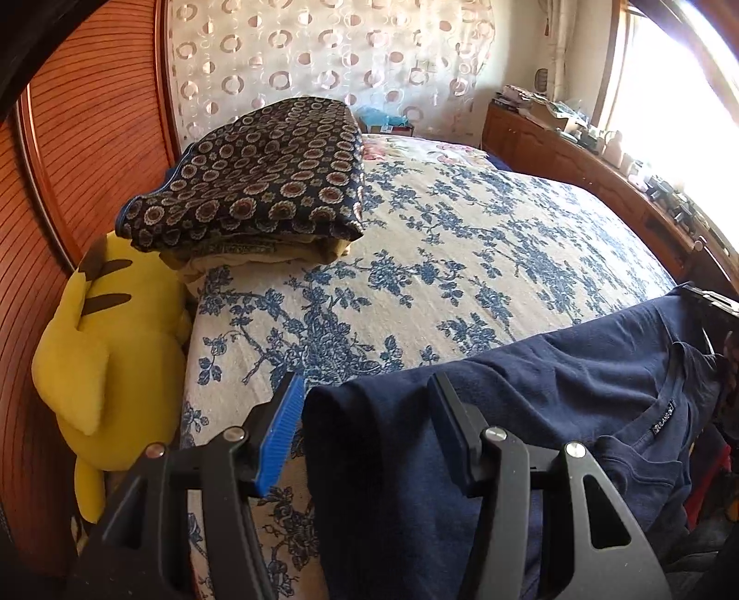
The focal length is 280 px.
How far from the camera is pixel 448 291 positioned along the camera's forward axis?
20.3 cm

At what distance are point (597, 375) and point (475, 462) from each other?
14.5 cm

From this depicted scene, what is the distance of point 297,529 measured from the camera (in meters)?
0.10

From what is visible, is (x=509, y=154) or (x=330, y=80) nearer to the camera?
(x=330, y=80)

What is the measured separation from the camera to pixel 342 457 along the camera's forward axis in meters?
0.12

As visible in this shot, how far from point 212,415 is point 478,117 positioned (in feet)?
7.99

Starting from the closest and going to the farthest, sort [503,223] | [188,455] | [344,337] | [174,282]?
[188,455]
[344,337]
[503,223]
[174,282]

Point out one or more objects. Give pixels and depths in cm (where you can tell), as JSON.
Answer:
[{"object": "bed", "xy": [462, 240], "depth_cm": 24.7}, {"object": "wooden headboard", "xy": [69, 138]}]

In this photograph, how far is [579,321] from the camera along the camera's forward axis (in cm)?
19.5

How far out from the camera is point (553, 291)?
0.709 ft

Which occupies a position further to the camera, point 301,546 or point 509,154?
point 509,154

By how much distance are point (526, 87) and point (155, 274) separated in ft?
8.63

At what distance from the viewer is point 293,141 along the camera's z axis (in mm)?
212

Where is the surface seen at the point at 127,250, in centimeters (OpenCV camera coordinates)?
(-36.3, -8.5, 31.1)

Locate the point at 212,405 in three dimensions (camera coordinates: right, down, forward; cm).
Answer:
(-8.4, 5.4, 13.3)

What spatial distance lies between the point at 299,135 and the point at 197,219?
0.13 metres

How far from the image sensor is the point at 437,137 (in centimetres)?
184.9

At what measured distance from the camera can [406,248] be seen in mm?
232
